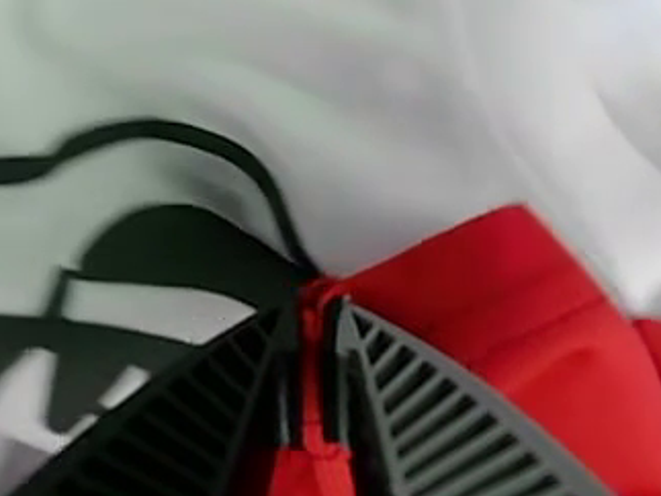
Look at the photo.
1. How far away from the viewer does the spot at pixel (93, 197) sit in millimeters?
137 millimetres
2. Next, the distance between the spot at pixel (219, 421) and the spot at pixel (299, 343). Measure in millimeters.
25 millimetres
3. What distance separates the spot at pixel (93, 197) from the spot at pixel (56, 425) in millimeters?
33 millimetres
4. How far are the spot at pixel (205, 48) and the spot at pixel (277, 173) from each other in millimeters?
22 millimetres
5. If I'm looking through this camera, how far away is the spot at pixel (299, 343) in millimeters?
129 millimetres
